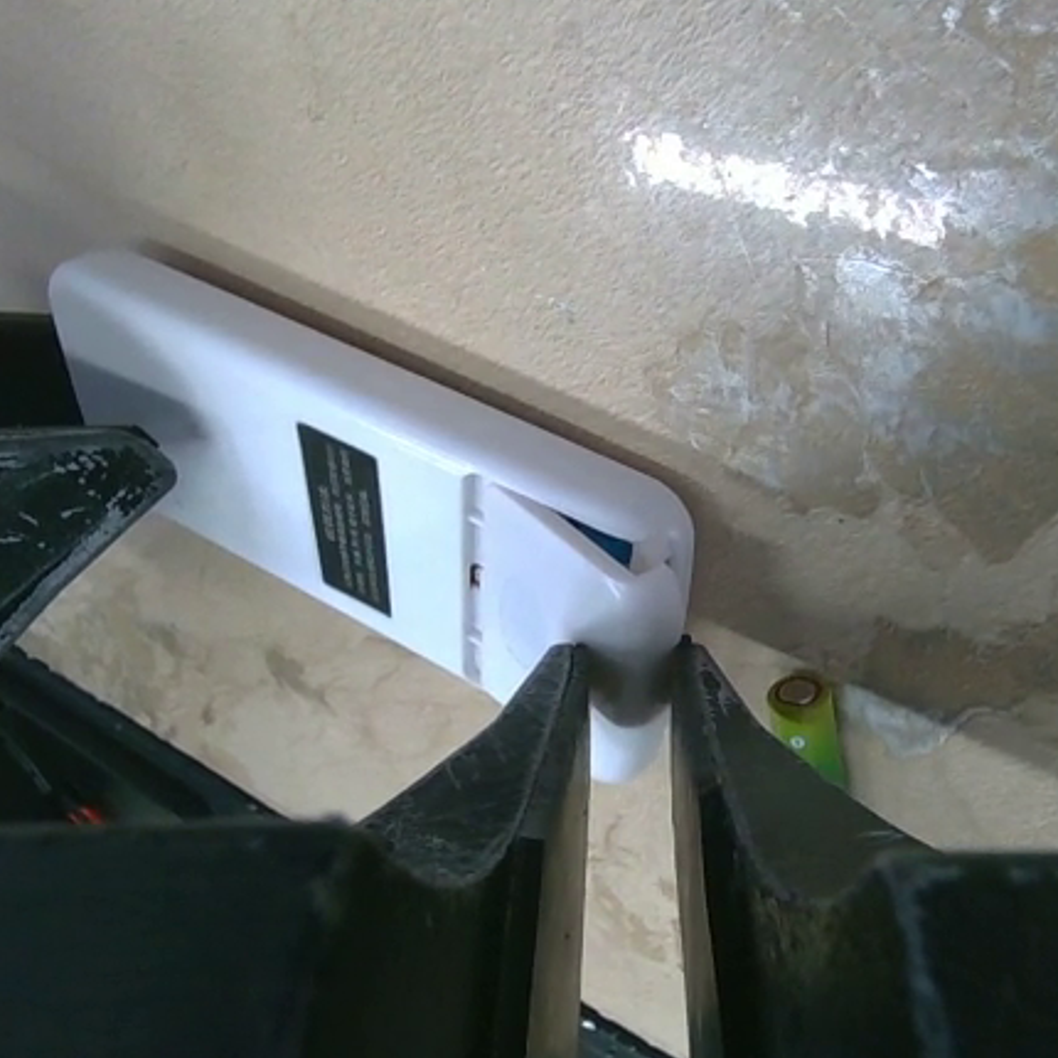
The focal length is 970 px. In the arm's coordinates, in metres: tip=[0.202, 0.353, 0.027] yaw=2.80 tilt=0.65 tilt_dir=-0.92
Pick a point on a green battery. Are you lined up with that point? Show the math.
Green battery: at (800, 700)
Going straight down, the gripper lands at: (632, 665)
Offset right in the picture ≈ 0.022 m
Offset up in the picture ≈ -0.006 m
Picture right, in the arm's axes = (cos(yaw), sin(yaw)) = (cos(2.80), sin(2.80)) = (-0.942, 0.335)
Picture up, in the arm's axes = (-sin(yaw), cos(yaw)) = (-0.335, -0.942)
Move = offset right · picture right + offset up · picture up = 0.022 · (-0.942, 0.335) + (-0.006) · (-0.335, -0.942) = (-0.019, 0.013) m
Goal = tip + move = (0.202, 0.353) + (-0.019, 0.013) = (0.183, 0.366) m
Length of the move = √((-0.019)² + 0.013²) = 0.023 m
Lined up (within 0.02 m)? 0.023 ≥ 0.02, so no
